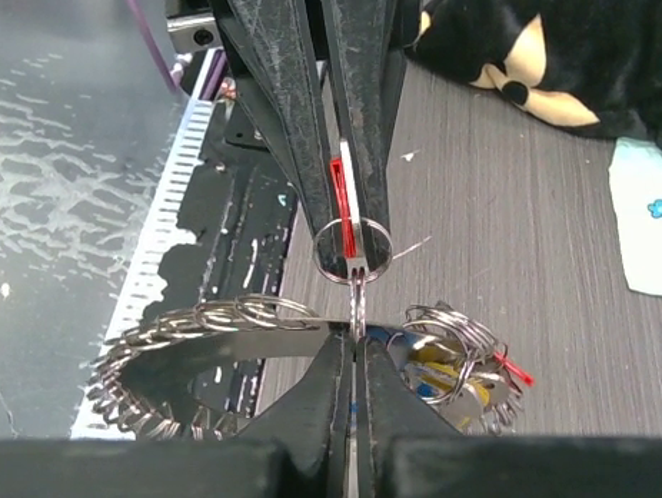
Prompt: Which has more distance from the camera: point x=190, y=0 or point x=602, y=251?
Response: point x=602, y=251

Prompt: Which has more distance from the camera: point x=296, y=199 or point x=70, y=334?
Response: point x=296, y=199

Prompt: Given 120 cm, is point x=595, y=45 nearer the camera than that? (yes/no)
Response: yes

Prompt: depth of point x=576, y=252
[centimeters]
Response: approximately 51.9 cm

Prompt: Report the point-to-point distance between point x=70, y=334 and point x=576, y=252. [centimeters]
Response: approximately 45.1 cm

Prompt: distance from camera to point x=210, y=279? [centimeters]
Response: approximately 49.0 cm

